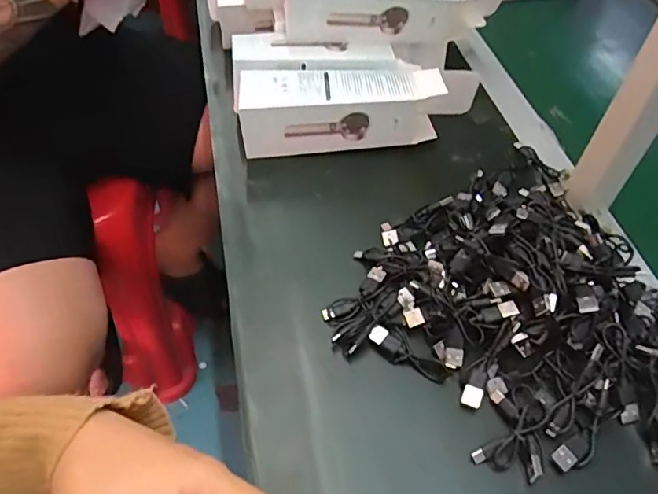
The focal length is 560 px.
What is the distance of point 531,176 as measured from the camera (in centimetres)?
53.3

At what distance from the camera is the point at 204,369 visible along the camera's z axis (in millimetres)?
1187

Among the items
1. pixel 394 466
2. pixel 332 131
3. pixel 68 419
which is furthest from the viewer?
pixel 332 131

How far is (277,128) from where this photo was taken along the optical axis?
51.2 cm

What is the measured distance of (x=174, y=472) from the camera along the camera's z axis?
26.8 cm

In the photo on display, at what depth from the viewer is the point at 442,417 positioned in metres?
0.377

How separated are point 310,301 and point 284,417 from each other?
0.093m

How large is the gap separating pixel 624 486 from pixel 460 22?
448mm

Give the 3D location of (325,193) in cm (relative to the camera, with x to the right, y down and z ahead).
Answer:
(-0.3, -4.9, 50.9)

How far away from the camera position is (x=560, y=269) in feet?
1.299

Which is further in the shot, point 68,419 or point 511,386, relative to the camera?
point 511,386

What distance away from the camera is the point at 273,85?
51.1cm

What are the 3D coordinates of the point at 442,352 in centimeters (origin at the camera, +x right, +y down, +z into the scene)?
(8.1, 7.6, 39.8)

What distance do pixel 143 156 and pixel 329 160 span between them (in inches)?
18.04

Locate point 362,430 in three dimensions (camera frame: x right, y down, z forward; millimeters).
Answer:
(23, 123, 373)

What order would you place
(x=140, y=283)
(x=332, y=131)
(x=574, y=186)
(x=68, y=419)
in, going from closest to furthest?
(x=68, y=419) < (x=574, y=186) < (x=332, y=131) < (x=140, y=283)

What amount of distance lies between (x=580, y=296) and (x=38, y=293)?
22.76 inches

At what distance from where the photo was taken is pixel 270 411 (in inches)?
14.67

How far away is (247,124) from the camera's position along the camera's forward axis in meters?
0.505

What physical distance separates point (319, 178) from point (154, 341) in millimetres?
640

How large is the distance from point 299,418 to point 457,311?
0.435 ft

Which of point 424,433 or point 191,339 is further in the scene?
point 191,339

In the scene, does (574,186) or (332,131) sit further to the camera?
(332,131)
